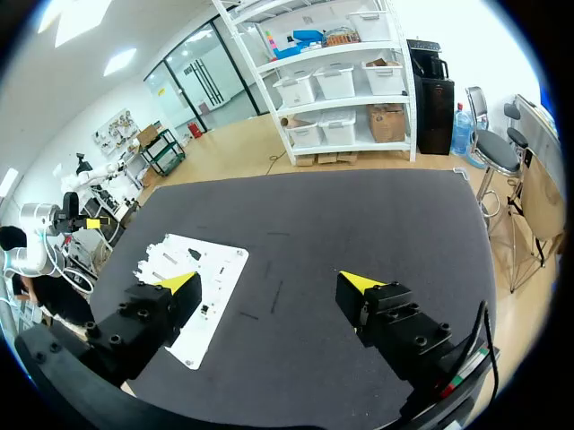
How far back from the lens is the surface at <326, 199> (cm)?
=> The image puts the surface at <326, 199> at a depth of 37.5 cm.
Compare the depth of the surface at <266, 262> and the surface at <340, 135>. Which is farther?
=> Of the pair the surface at <266, 262> and the surface at <340, 135>, the one farther out is the surface at <340, 135>.
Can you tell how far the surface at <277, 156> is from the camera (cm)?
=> The estimated depth of the surface at <277, 156> from the camera is 188.4 cm.
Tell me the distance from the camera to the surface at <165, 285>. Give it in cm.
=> The image puts the surface at <165, 285> at a depth of 7.5 cm.
